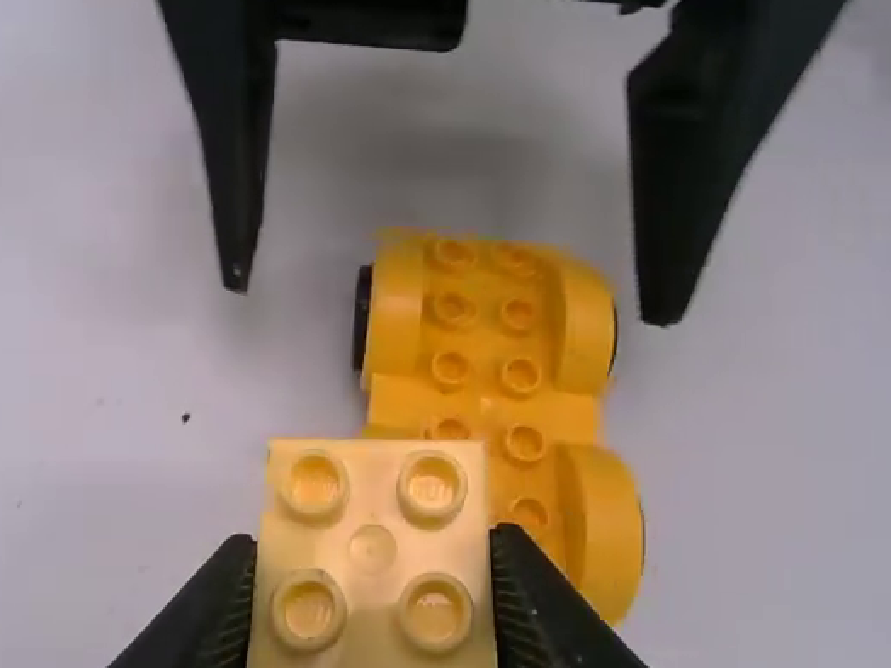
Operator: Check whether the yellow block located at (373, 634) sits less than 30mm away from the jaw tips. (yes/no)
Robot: yes
